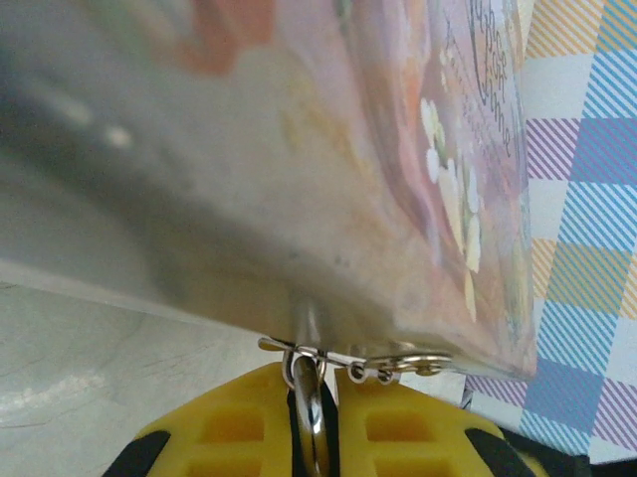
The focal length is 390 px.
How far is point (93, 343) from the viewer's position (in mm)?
140

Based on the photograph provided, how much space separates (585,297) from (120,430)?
23.78 inches

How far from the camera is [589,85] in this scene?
53.6 centimetres

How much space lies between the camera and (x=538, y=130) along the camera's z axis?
0.57 m

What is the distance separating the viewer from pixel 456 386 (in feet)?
1.81

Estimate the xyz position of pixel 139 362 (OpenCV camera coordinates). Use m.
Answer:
(-0.069, 0.049, 0.156)

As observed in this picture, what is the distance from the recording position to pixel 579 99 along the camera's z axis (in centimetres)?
54.3

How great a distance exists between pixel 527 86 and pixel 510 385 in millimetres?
458

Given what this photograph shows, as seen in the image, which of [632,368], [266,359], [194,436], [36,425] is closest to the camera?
[194,436]

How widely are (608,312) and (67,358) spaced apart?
0.63 meters

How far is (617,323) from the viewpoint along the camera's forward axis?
0.52 meters

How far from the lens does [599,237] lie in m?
0.53

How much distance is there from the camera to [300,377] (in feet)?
0.23

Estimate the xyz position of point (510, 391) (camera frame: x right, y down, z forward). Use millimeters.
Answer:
(309, 237, 606)

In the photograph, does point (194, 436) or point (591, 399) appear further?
point (591, 399)

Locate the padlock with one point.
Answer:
(311, 397)

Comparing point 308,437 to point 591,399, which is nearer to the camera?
point 308,437

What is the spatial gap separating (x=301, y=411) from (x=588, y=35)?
2.233 feet
